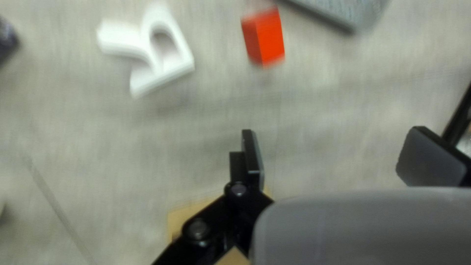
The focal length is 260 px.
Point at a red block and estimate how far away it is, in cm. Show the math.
Position in the image: (263, 36)
Endpoints: (244, 42), (282, 34)
Size in the image = √((282 − 244)² + (42 − 34)²) = 39 px
Physical size ≈ 4.2 cm
Depth = focal length × physical size ÷ size in the image = 260 × 4.2 ÷ 39 = 28.0 cm
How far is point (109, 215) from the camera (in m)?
0.401
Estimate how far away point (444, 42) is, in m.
0.339
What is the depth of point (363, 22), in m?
0.273
